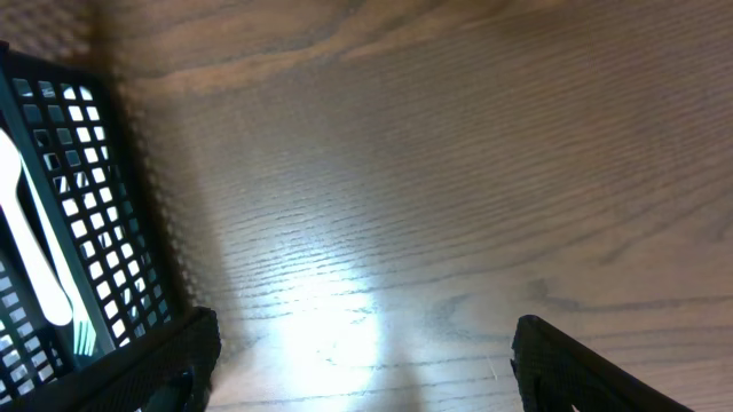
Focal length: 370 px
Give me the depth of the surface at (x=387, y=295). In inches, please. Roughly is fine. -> 11 in
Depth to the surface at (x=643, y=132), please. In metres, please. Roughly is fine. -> 0.24 m
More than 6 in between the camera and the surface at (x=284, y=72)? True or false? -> True
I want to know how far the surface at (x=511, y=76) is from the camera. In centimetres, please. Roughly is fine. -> 24 cm
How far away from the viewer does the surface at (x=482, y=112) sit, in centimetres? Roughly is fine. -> 24 cm
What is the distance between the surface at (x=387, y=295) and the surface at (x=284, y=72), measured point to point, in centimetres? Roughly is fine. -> 17 cm
